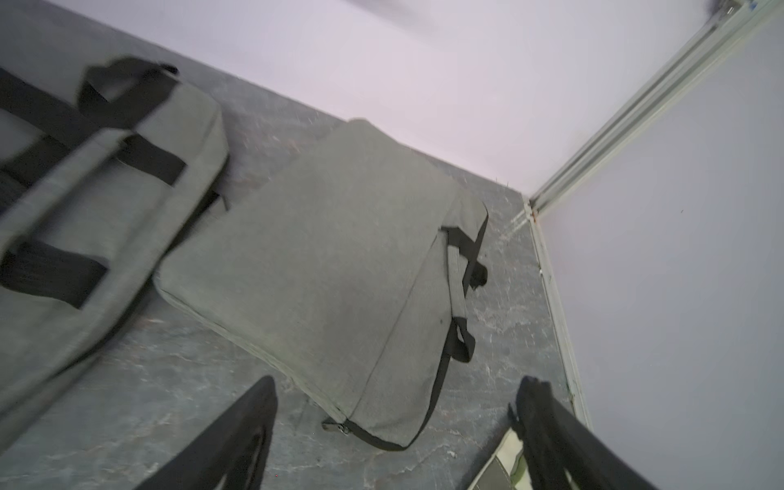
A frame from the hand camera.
how much further does the gripper need to advance to be level with the bag seen at (330, 274)
(in inches) No need to be exact.
8
Which way to the bag seen at (330, 274) from the tool tip, left or right?
left
